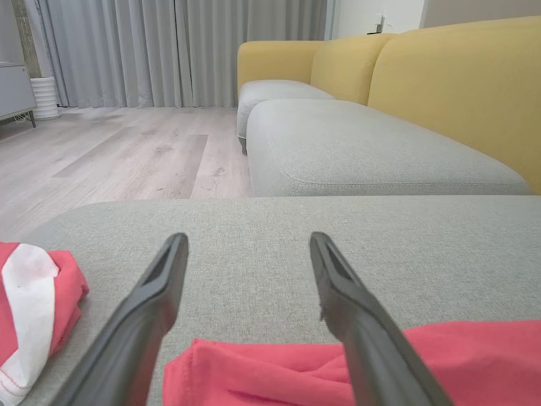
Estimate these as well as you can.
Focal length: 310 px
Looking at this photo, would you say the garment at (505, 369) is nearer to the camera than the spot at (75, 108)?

yes

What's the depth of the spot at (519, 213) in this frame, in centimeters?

41

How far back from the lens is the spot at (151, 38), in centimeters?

329

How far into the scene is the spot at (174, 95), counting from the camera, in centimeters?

356

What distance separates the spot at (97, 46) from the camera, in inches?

128

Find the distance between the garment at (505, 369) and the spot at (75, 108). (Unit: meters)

4.12

